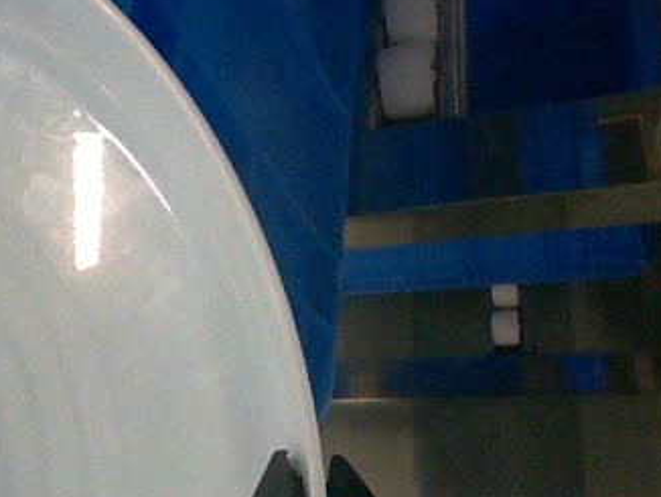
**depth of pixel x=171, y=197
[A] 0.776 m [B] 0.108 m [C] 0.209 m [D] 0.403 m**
[B] 0.108 m

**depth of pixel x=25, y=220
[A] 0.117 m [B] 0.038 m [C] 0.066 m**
[A] 0.117 m

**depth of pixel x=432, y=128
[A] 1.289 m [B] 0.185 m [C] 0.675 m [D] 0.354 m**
[D] 0.354 m

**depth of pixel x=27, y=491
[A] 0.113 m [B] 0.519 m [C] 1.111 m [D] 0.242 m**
[A] 0.113 m

